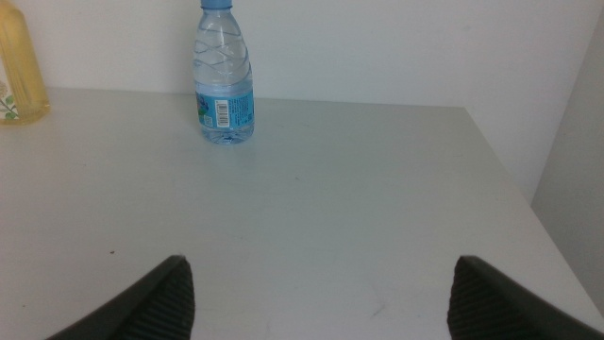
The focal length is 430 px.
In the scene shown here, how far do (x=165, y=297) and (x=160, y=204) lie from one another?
331 millimetres

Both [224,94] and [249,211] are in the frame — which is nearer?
[249,211]

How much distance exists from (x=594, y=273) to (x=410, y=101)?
0.335 m

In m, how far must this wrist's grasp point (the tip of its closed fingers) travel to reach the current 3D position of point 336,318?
0.193

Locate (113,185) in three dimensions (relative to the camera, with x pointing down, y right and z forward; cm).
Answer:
(1.4, -18.6, 43.6)

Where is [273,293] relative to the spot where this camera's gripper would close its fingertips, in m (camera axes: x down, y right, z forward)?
(0.058, -0.024, 0.197)

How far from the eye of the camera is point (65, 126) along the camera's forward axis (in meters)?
0.554

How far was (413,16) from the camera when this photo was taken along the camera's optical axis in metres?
0.572

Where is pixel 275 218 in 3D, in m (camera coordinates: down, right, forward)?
(0.043, -0.019, 0.397)

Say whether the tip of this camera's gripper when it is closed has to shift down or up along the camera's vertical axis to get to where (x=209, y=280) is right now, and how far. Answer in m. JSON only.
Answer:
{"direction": "down", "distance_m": 0.050}

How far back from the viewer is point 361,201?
1.398ft

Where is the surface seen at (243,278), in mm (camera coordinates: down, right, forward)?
(82, -40, 329)

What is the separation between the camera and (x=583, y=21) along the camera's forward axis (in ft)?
1.850

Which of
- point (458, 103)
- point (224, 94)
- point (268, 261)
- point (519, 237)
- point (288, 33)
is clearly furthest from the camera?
point (458, 103)

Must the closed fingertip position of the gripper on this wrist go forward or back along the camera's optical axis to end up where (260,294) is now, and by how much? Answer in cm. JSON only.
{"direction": "forward", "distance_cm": 19.6}

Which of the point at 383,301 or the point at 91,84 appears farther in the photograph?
the point at 91,84

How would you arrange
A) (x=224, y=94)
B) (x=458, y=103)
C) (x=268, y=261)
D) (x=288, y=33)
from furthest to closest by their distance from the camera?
1. (x=458, y=103)
2. (x=288, y=33)
3. (x=224, y=94)
4. (x=268, y=261)

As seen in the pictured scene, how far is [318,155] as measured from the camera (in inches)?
20.02

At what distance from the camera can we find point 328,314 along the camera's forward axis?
0.986 feet

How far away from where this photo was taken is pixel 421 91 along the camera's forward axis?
0.632m

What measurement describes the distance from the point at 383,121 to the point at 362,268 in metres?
0.308

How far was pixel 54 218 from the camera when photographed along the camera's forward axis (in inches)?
15.19

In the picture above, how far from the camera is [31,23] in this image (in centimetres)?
60.1

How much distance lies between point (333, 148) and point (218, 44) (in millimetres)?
181

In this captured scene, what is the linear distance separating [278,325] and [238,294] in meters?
0.042

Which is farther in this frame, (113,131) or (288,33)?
(288,33)

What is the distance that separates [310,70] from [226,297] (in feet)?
1.301
